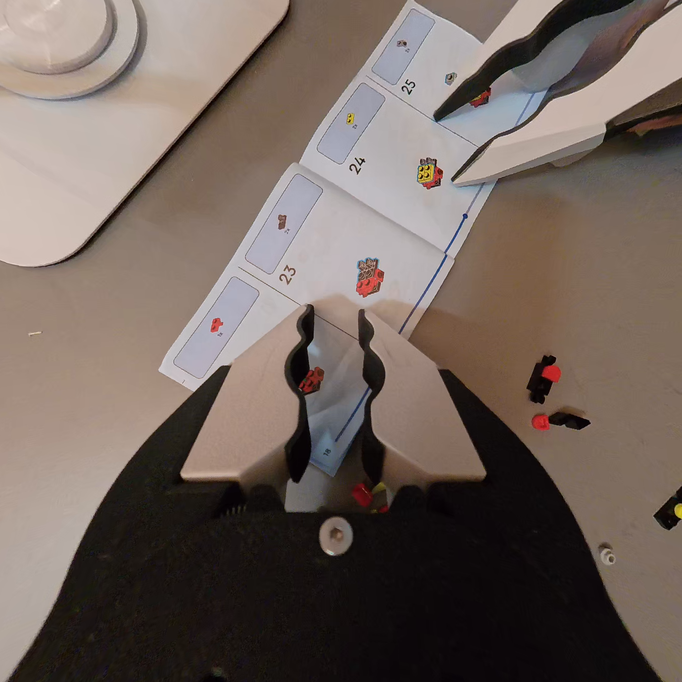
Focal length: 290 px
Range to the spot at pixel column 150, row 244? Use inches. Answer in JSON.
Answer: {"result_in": 5.9}
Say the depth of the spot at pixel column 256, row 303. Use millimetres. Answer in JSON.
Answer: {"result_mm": 149}
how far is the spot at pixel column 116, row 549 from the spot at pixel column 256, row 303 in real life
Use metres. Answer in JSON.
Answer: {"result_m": 0.113}
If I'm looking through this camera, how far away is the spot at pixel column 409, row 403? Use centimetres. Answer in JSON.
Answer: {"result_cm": 8.2}
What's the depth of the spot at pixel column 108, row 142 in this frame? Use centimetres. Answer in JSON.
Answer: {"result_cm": 15.0}
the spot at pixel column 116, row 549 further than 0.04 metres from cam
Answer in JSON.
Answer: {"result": true}
